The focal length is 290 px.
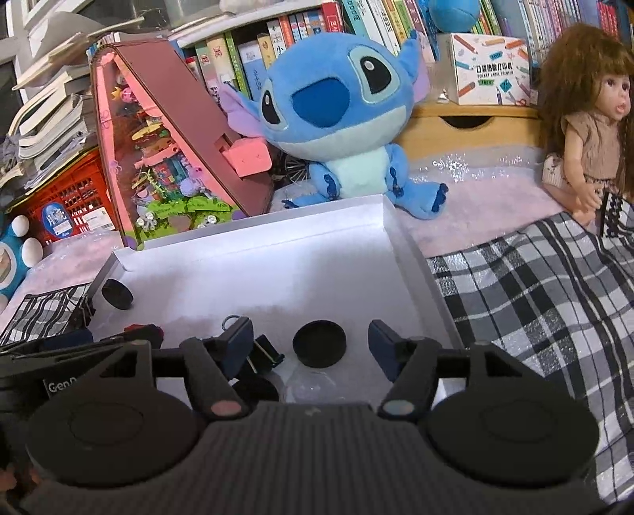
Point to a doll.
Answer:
(591, 131)

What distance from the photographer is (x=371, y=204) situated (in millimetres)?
261

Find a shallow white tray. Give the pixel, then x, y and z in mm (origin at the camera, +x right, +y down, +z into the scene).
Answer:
[254,277], at (-50, 21, 244)

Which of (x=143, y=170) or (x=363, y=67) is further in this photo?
(x=143, y=170)

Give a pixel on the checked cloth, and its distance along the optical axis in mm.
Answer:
[535,285], 163 mm

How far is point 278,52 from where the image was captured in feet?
1.022

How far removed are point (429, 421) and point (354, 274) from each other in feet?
0.588

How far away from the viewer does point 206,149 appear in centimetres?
26.0

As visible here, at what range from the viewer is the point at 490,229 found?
23.9 centimetres

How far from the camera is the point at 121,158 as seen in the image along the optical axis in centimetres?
25.6

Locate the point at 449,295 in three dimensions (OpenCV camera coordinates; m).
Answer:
(0.097, 0.031, 0.195)

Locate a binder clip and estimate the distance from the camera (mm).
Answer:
(264, 353), 171 mm

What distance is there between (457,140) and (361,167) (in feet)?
0.526

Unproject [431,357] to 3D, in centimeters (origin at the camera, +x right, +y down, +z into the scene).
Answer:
(3.4, 3.1, 7.8)

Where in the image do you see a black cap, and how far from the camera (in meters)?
(319, 344), 0.180 meters

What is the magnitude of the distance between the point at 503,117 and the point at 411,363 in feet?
1.219

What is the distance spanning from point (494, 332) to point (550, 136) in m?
0.294

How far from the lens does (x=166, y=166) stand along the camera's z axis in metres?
0.273

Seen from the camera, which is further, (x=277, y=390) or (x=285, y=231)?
(x=285, y=231)

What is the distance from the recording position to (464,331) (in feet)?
0.553

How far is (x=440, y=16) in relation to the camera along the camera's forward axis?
253mm

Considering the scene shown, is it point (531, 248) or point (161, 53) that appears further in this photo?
point (161, 53)
